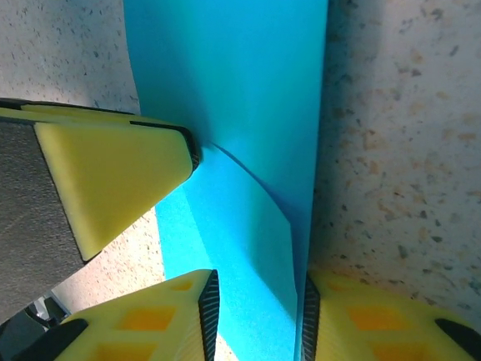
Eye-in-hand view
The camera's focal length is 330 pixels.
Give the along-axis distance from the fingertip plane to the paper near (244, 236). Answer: Approximately 2 centimetres.
